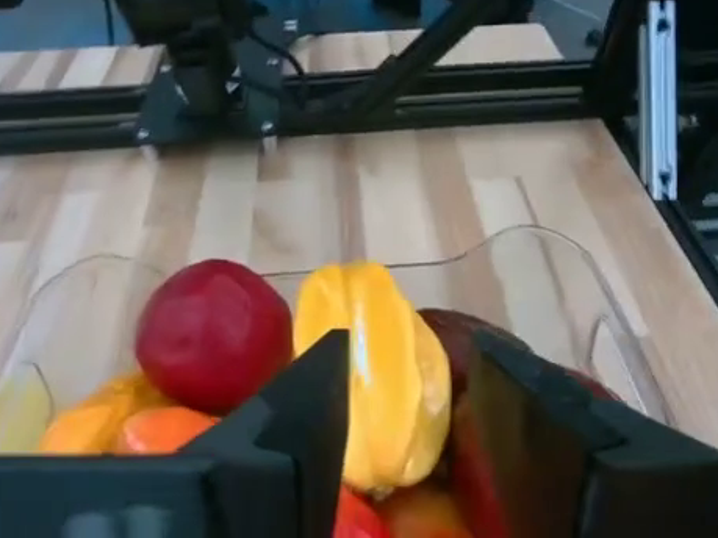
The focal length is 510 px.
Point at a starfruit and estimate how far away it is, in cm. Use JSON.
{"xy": [373, 366], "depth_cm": 18.3}
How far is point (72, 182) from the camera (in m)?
0.424
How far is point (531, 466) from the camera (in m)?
0.075
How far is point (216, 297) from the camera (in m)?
0.202
